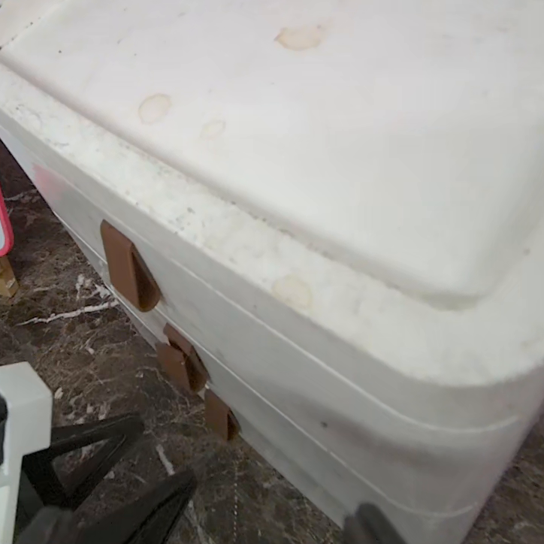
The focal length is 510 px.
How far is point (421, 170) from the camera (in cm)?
13.6
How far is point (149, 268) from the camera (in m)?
0.20
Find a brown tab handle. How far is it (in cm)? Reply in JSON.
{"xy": [132, 280], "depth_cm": 19.8}
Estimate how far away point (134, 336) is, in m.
0.43
